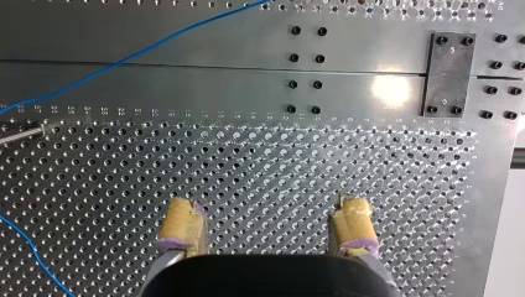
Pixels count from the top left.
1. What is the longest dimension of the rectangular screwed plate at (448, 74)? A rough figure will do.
10 cm
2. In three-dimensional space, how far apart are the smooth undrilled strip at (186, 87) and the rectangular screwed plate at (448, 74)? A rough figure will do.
31 cm
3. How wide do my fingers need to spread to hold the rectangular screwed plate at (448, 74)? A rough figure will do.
5 cm
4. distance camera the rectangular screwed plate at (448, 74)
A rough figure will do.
44 cm
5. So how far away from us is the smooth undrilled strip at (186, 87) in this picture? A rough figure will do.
44 cm
